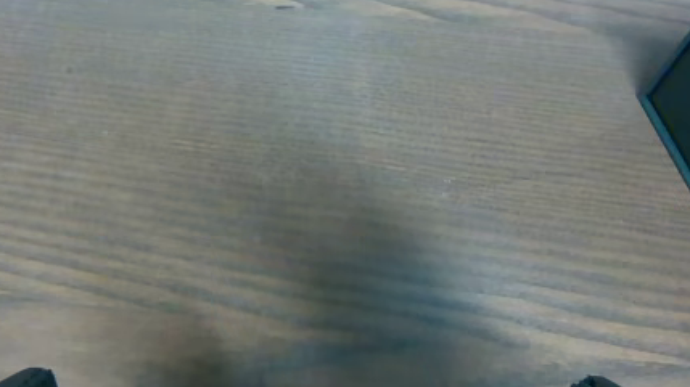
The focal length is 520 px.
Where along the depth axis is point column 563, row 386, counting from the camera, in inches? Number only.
7.4
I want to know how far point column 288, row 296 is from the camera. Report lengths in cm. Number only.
20.0
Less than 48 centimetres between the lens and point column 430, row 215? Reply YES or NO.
YES
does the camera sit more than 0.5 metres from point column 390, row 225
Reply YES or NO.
NO
